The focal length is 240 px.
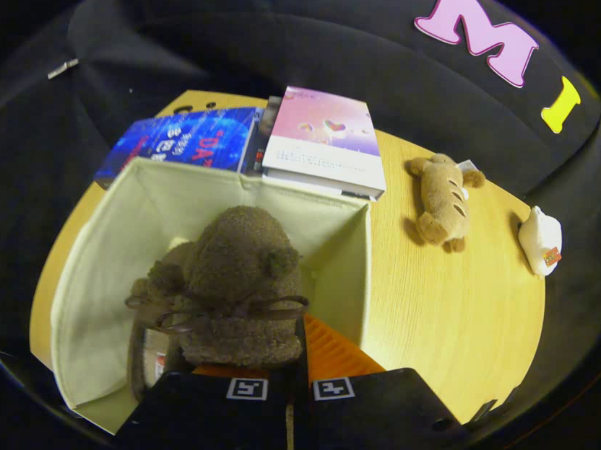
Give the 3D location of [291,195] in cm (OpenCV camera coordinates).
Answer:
(-0.7, -2.5, 17.2)

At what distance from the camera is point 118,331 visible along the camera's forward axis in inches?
6.06

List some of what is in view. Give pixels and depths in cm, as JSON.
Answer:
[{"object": "table", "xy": [444, 308], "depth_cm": 31.0}, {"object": "open storage box", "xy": [111, 258], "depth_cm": 15.7}]

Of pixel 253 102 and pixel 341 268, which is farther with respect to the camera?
pixel 253 102

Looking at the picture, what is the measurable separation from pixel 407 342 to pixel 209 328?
303 mm

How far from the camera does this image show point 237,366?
0.08 metres

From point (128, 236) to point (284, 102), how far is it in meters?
0.33

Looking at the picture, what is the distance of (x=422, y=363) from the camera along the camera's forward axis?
0.26m

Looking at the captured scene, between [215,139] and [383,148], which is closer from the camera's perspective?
[215,139]

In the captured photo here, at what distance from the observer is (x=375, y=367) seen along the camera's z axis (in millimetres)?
79

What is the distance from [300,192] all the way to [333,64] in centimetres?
48.0

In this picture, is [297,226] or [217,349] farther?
[297,226]

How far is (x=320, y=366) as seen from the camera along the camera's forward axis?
0.271 ft

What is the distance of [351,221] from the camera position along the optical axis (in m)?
0.18

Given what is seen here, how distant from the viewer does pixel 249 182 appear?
0.17 m

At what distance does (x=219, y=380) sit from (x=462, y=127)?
2.361 feet

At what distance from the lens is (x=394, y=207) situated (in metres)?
0.39

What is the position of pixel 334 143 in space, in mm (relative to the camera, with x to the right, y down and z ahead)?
(48, -128, 303)
